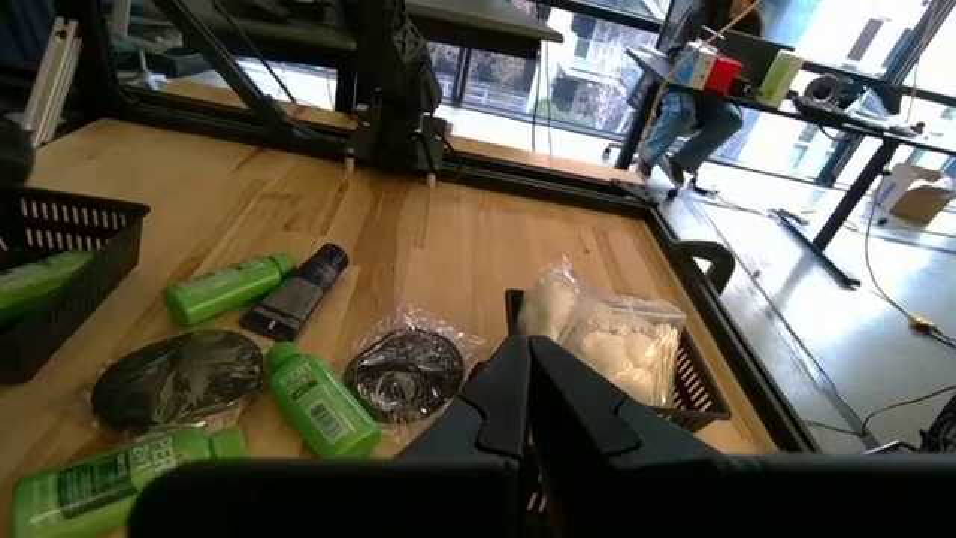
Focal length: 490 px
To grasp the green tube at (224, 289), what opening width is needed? 3.5 cm
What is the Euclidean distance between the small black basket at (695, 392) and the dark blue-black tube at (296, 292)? Approximately 32.1 cm.
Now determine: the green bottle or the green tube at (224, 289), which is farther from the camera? the green tube
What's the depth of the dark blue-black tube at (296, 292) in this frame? The camera is 38.8 cm from the dark blue-black tube at (296, 292).
